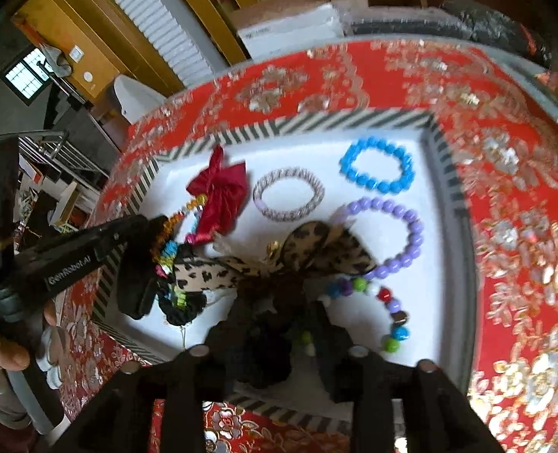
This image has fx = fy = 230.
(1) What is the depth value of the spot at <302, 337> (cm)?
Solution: 13.7 centimetres
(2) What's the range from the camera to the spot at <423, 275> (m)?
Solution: 0.130 metres
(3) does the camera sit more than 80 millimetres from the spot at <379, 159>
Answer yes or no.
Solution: yes
